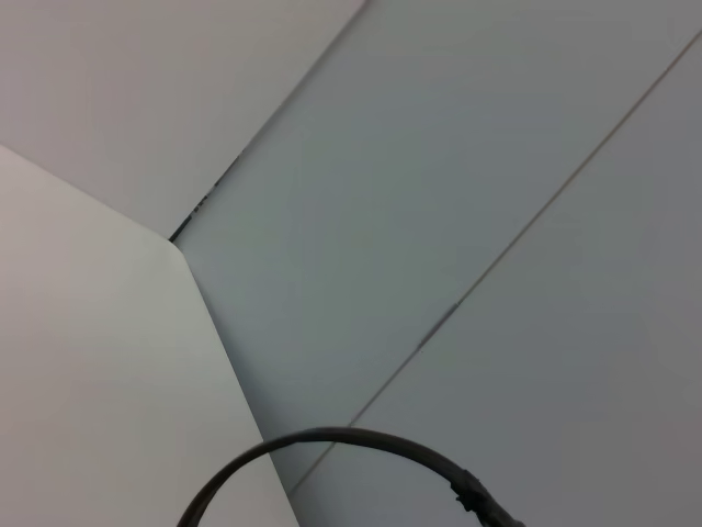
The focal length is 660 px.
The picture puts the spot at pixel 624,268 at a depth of forty-five centimetres.
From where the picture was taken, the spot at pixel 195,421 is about fifty-three centimetres away.
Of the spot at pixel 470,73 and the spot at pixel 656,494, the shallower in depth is the spot at pixel 656,494.
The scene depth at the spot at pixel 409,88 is sixty-seven centimetres.
